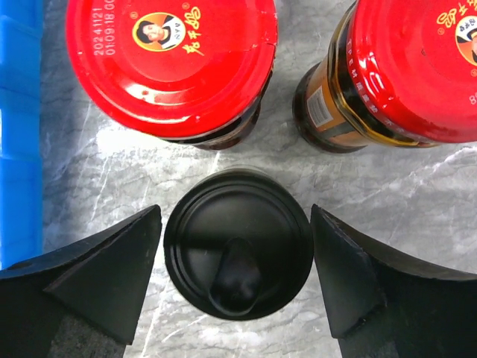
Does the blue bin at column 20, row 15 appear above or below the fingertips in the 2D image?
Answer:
Above.
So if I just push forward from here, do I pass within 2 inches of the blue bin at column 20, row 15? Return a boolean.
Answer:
False
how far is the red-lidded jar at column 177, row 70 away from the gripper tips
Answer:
3 inches.
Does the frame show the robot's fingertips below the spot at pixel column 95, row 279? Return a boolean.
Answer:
False.
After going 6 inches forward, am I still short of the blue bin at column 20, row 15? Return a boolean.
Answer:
False
